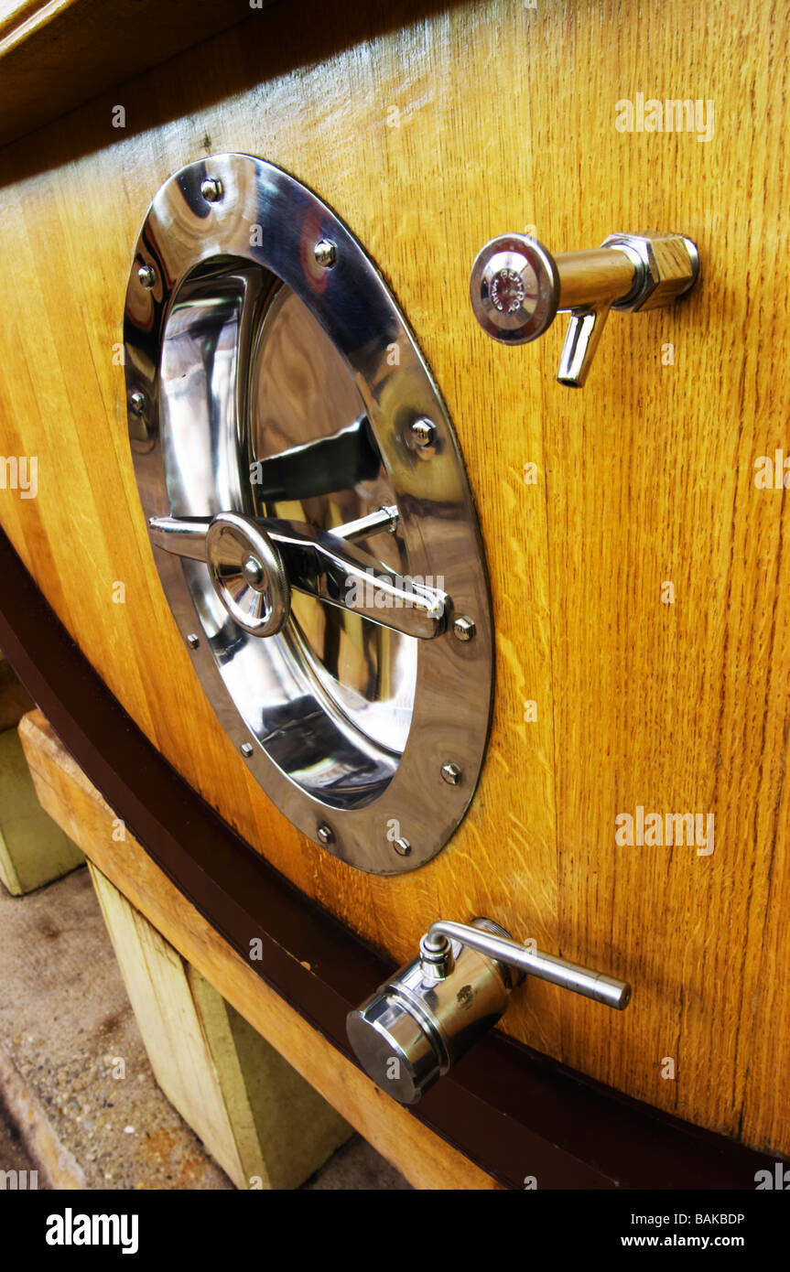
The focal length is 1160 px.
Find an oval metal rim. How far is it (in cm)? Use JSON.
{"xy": [404, 465], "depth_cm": 73.7}
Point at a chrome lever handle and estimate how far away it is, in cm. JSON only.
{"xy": [302, 567], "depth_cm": 82.0}
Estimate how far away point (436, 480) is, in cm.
72.3
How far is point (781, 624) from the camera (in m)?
0.596
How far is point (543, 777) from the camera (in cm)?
74.6
